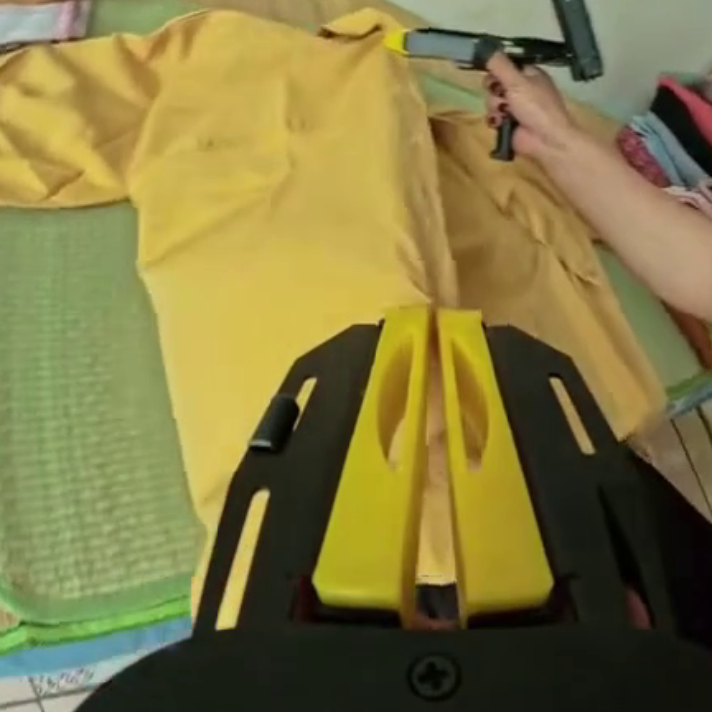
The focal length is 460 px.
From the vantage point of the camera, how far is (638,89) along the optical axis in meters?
1.240

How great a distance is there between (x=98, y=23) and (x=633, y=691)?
69.8 cm

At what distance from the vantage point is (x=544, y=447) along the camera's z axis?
0.262 ft

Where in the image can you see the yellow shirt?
(282, 200)

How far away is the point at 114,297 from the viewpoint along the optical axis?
0.354m

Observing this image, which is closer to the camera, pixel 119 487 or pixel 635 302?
pixel 119 487

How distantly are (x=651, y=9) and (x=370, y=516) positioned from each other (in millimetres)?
1572

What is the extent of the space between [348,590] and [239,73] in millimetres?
537

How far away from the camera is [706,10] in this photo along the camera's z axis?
3.053 feet

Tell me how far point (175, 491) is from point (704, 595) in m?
0.521

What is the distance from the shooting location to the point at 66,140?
0.358 metres

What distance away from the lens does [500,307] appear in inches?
22.11

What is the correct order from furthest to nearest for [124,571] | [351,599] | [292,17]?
[292,17], [124,571], [351,599]

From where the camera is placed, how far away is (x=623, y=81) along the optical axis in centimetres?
119.6

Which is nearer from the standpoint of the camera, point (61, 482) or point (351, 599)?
point (351, 599)

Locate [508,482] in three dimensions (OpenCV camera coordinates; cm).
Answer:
(2.6, 2.2, 7.6)

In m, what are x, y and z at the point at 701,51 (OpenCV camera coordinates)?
(1.165, -1.063, 1.098)

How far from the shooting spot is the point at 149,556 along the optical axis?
0.924 ft
